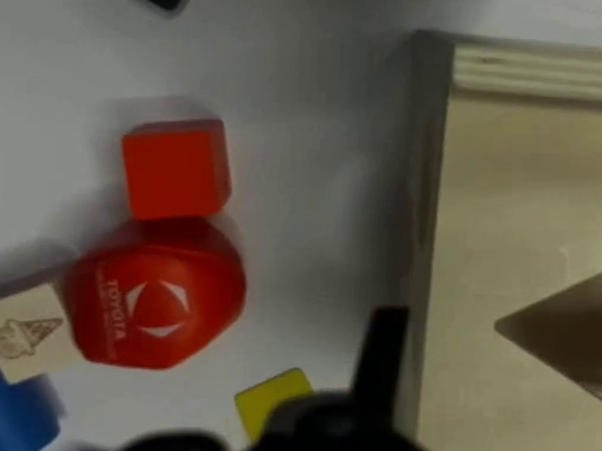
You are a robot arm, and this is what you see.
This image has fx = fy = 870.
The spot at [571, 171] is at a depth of 18 centimeters.
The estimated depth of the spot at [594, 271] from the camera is 19 centimeters.
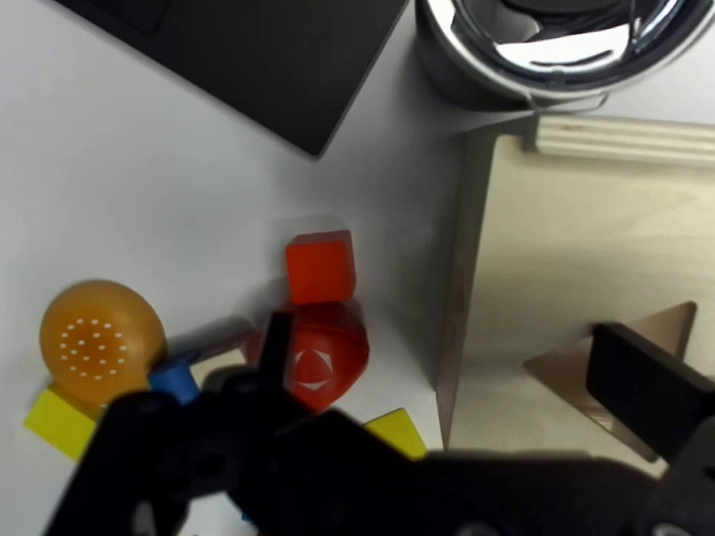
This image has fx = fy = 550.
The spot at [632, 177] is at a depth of 15 centimeters.
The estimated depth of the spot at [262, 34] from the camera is 26 centimeters.
